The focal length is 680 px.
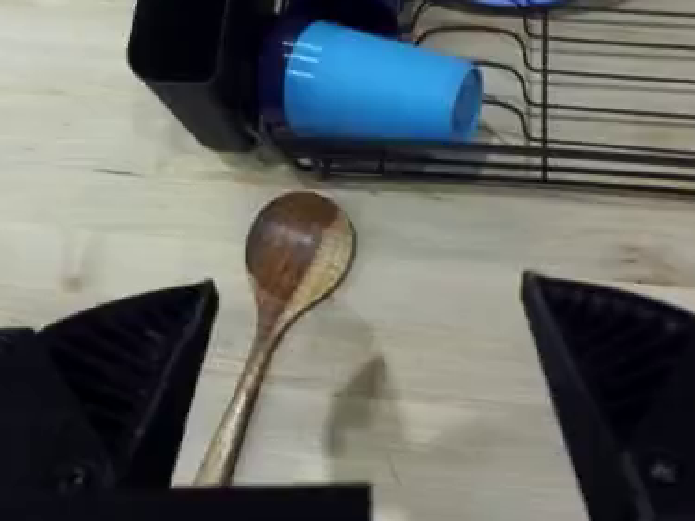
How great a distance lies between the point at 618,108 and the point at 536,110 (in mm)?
57

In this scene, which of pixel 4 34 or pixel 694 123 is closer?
pixel 694 123

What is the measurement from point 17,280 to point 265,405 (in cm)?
19.6

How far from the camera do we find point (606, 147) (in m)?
0.464

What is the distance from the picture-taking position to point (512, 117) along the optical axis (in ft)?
1.558

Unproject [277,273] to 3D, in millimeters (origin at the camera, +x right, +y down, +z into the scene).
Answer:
(-46, 8, 448)

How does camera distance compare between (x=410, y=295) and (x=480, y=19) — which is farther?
(x=480, y=19)

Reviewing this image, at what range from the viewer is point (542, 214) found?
455 millimetres

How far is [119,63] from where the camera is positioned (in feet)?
1.689

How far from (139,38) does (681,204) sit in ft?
1.175

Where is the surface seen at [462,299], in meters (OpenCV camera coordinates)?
(0.075, 0.025, 0.445)

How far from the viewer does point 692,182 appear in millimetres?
452

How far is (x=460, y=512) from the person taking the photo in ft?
1.350

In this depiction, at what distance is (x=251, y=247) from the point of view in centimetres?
45.4

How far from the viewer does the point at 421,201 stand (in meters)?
0.465

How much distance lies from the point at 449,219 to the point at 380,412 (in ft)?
0.445

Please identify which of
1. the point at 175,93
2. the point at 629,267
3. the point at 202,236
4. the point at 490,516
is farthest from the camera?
the point at 202,236

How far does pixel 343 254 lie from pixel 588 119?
19.8cm

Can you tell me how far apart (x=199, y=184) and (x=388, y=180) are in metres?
0.134

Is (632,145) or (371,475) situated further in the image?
(632,145)

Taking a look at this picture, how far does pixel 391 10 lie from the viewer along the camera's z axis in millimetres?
420

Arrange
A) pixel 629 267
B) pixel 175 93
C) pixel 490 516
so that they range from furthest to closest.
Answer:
pixel 629 267, pixel 490 516, pixel 175 93

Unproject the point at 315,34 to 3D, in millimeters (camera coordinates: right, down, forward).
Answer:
(-19, -134, 397)
